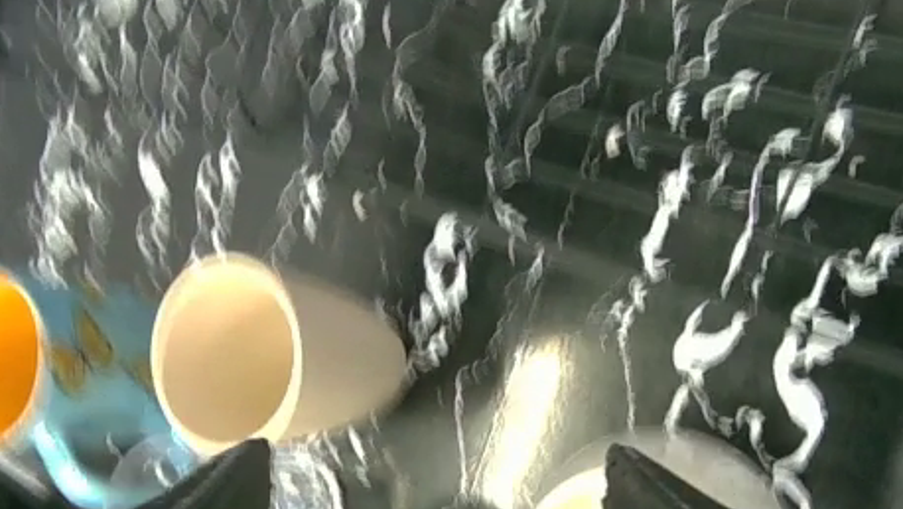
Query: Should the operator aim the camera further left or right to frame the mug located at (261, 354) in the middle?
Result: Left.
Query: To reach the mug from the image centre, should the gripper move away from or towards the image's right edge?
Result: Away from.
